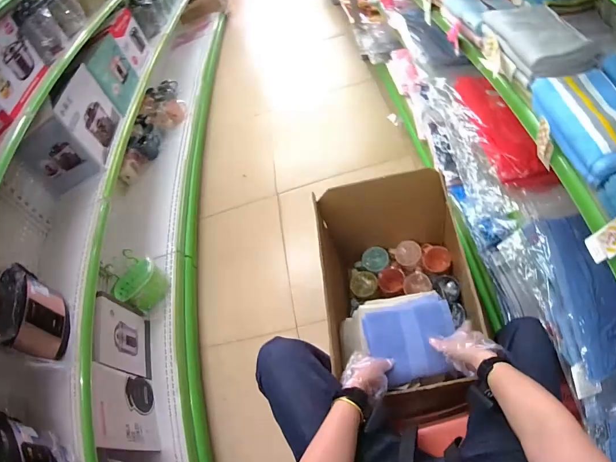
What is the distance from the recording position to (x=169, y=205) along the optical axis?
147.2 cm

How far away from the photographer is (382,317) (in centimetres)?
72.9

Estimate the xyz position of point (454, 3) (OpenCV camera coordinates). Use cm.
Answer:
(32.4, -53.4, 65.3)

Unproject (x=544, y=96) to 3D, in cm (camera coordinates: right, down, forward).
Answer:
(36.1, -20.6, 43.1)

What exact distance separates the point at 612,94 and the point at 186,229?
1.487 m

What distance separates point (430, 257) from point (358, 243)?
0.769 feet

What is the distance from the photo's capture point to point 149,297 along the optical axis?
1.172m

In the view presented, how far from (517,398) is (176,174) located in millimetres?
1574

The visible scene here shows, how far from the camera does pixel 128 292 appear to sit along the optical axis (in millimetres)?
1217

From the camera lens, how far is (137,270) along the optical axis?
1180 millimetres

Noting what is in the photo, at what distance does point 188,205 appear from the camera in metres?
1.523

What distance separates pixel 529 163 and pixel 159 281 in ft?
3.905

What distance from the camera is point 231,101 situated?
2.154m

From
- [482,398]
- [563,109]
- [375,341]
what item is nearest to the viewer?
[563,109]

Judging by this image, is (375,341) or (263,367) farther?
(375,341)

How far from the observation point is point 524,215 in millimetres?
701

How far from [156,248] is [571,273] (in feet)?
4.553

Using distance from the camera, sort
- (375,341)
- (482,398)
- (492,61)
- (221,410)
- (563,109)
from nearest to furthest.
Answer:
(563,109)
(482,398)
(492,61)
(375,341)
(221,410)

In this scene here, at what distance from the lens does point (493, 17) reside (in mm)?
522

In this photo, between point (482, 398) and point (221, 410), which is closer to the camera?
point (482, 398)

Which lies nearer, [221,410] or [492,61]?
[492,61]

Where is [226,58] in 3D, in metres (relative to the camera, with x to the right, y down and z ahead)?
(-0.674, -1.311, 2.492)

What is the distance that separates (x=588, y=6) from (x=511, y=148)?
0.420m
